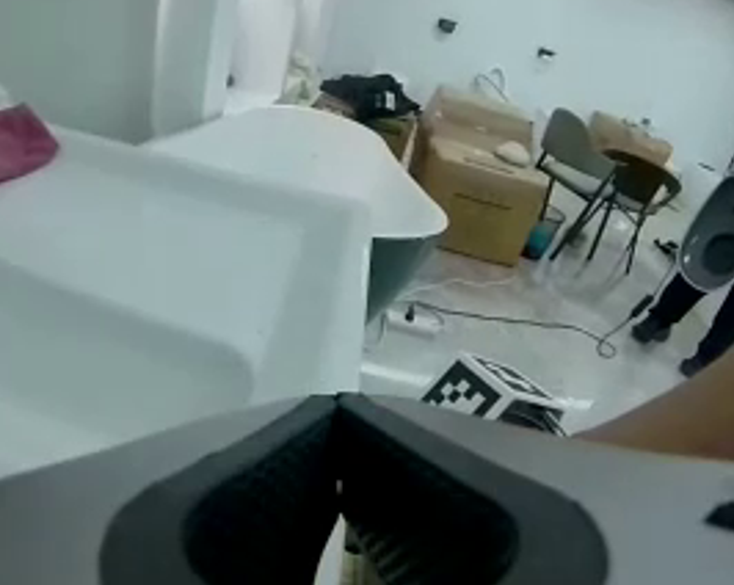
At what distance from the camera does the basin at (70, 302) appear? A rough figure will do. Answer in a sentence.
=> The basin at (70, 302) has a depth from the camera of 27 cm.
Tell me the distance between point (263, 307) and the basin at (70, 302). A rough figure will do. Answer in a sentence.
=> The distance separating point (263, 307) and the basin at (70, 302) is roughly 15 cm.
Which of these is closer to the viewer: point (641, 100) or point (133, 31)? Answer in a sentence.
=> Of point (641, 100) and point (133, 31), the one in front from the camera's view is point (133, 31).
